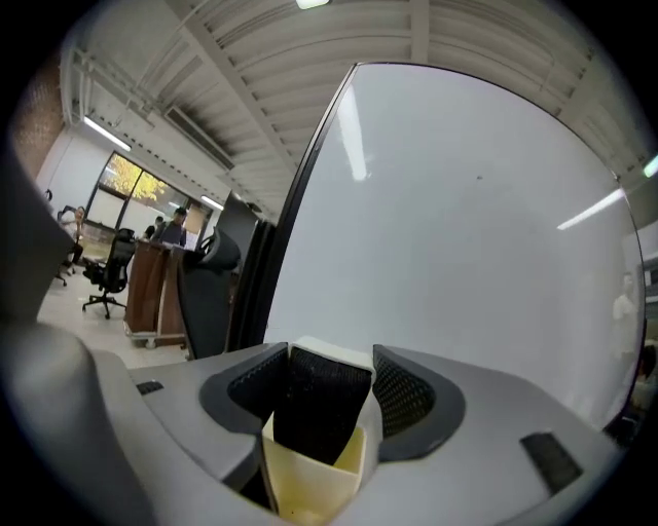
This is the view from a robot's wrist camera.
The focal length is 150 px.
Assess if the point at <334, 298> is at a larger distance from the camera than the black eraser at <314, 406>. Yep
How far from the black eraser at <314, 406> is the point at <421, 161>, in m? Approximately 0.244 m
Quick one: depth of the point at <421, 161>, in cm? Approximately 14.5 cm
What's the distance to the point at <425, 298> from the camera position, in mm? Approximately 115 mm
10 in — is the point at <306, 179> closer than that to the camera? Yep
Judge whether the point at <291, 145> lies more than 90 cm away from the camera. Yep
